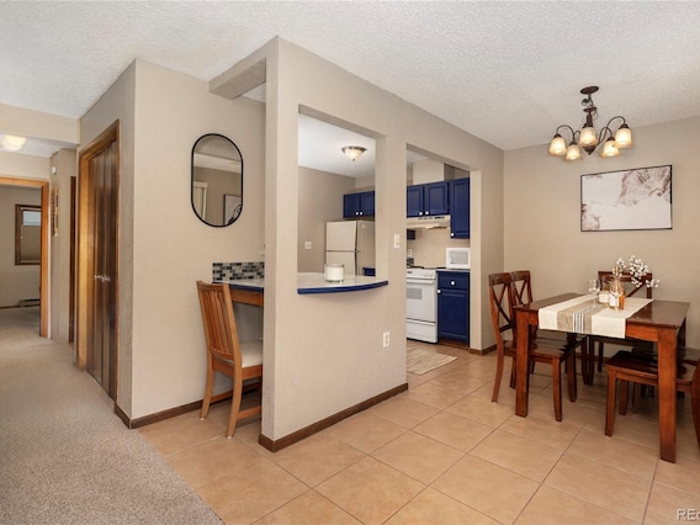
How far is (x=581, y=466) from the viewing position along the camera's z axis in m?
2.09

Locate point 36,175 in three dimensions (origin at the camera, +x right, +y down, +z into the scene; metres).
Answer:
(-4.02, -1.12, 5.14)

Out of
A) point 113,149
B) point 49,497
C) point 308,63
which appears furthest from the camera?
point 113,149

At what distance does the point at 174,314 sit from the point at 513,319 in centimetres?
263

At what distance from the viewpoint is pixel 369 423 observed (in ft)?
8.74

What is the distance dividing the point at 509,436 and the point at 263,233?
239cm

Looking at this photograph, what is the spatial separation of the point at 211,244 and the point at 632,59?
10.5 ft

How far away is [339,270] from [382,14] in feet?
5.28

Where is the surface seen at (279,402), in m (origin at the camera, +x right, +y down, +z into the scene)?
(-0.42, 0.83, 2.33)

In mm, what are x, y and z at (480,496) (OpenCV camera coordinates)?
(626, 1121, 1846)

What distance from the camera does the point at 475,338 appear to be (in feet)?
14.7

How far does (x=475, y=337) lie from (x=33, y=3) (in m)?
4.51

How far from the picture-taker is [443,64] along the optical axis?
2.65 m

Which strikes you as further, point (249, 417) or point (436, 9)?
point (249, 417)

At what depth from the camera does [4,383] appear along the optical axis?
3.46 meters

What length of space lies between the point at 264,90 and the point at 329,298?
175 cm

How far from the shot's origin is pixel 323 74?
101 inches

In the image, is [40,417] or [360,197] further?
[360,197]

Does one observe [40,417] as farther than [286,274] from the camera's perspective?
Yes

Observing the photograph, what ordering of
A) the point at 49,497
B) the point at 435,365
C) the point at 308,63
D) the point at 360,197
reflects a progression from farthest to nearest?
the point at 360,197
the point at 435,365
the point at 308,63
the point at 49,497

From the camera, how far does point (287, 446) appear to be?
2335 millimetres

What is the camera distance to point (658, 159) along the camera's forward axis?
3.75 m

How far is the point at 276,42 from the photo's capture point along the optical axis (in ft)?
7.63
